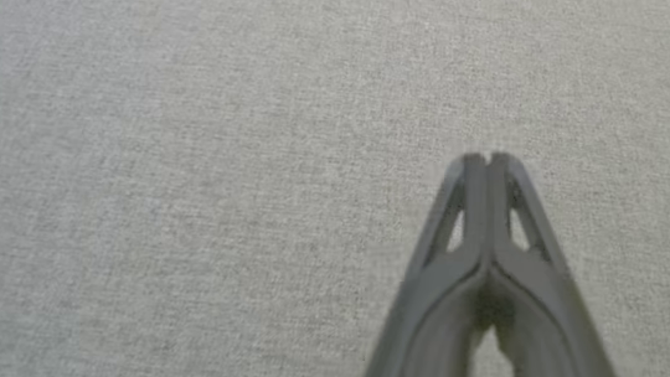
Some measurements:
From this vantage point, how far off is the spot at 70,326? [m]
0.200 meters
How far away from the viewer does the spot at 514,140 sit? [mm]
243 millimeters
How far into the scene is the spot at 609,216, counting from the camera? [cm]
22.4 centimeters
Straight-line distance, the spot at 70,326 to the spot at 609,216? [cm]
18.4 centimeters
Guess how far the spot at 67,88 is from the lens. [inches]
9.9 inches
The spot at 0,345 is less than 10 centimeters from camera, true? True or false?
False
